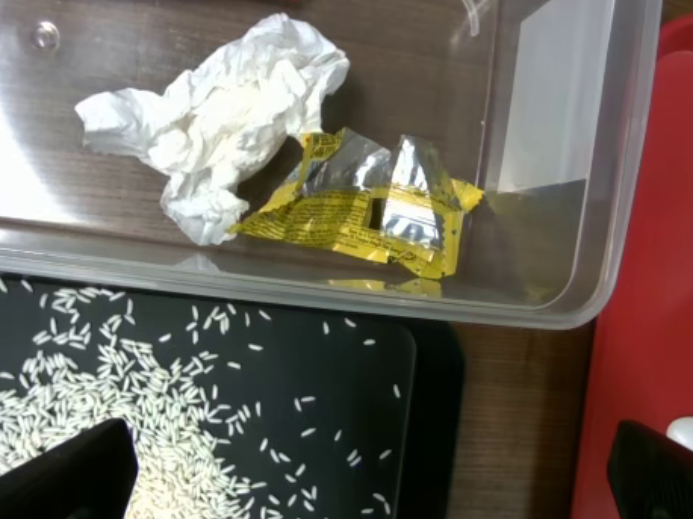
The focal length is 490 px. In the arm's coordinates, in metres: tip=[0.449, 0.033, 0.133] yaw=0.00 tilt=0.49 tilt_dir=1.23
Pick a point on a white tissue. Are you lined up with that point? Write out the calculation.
White tissue: pixel (205, 132)
Going straight down, the gripper lands at: (321, 344)
Gap right in the image ≈ -0.049 m
Gap up in the image ≈ 0.088 m
Image right, in the arm's axes = (cos(yaw), sin(yaw)) = (cos(0.00), sin(0.00)) = (1.000, 0.000)
Image up, in the arm's axes = (-sin(yaw), cos(yaw)) = (0.000, 1.000)
Move = gap right × image right + gap up × image up = -0.049 × (1.000, 0.000) + 0.088 × (0.000, 1.000) = (-0.049, 0.088) m
Target = tip + move = (0.449, 0.033) + (-0.049, 0.088) = (0.400, 0.121) m
Length of the move = √((-0.049)² + 0.088²) = 0.101 m
Lined up (within 0.02 m)? 0.101 ≥ 0.02, so no
